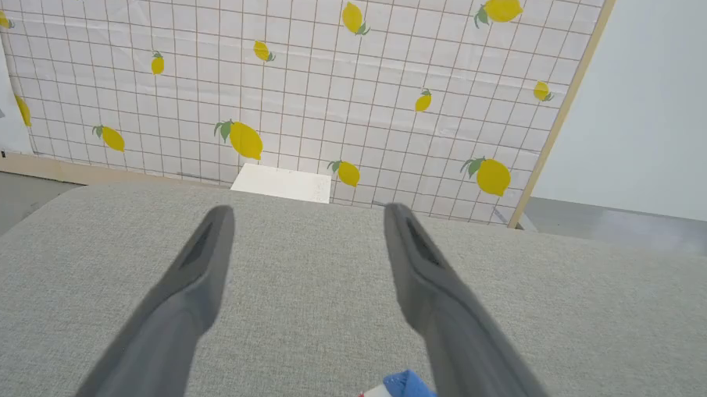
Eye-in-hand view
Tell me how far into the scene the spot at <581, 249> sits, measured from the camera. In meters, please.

0.440

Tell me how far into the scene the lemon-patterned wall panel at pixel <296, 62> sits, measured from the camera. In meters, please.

0.805

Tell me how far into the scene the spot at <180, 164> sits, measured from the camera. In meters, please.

0.926

